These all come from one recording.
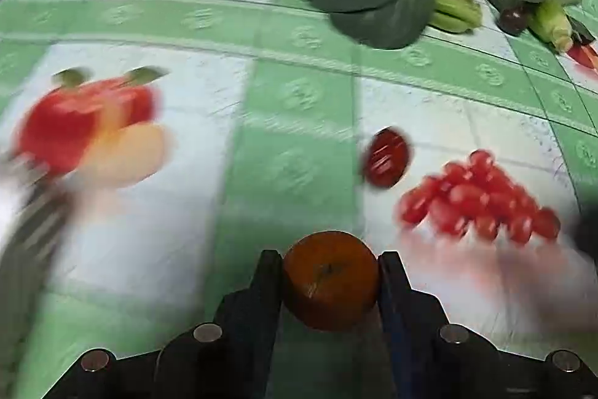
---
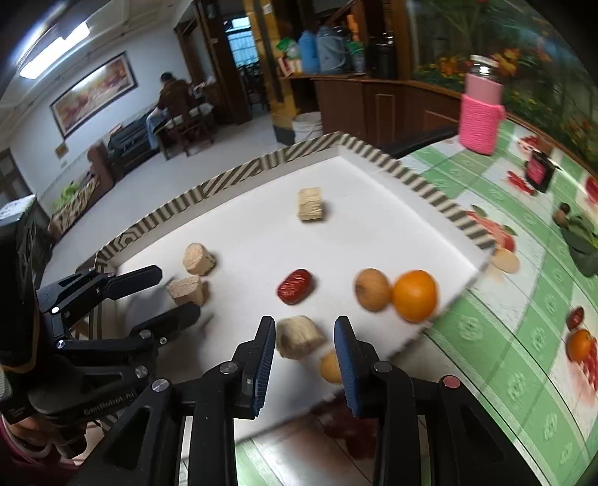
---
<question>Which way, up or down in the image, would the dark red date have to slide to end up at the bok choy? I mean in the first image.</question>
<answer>up</answer>
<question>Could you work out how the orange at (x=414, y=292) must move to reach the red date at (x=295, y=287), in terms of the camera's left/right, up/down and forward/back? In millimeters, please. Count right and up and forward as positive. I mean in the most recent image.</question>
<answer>(-75, 2, 30)</answer>
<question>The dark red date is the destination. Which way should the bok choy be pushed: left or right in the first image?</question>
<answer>left</answer>
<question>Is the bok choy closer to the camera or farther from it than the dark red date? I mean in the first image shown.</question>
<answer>farther</answer>
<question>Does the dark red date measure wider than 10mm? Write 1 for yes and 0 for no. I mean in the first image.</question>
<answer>1</answer>
